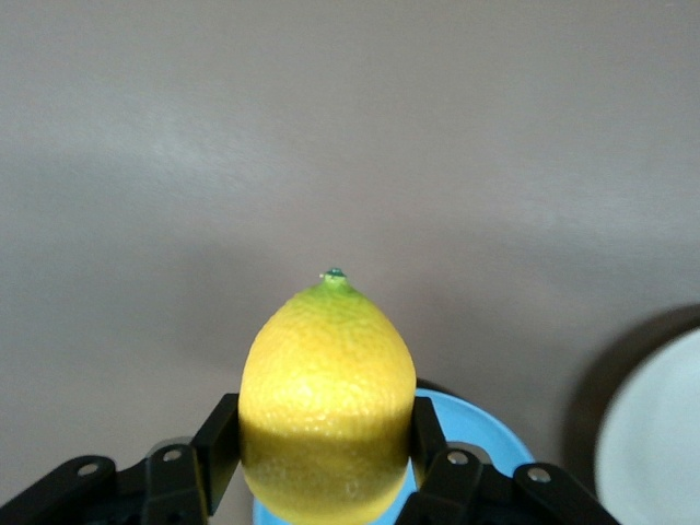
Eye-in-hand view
### Along the optical axis, what's the offset from point (222, 441) to point (531, 209)? Roughly is fine.
143 mm.

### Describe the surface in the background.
Plain, smooth gray surface

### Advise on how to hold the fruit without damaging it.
Grip its sides gently but firmly, without squeezing.

### Give me the range from the camera to the lemon at pixel (327, 396). Roughly is fine.
120 mm.

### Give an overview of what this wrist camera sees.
A yellow lemon with a greenish tip is held between two black gripper fingers. Behind it is a round blue object, and a round white object is partly visible at the right edge. The background is a plain gray surface.

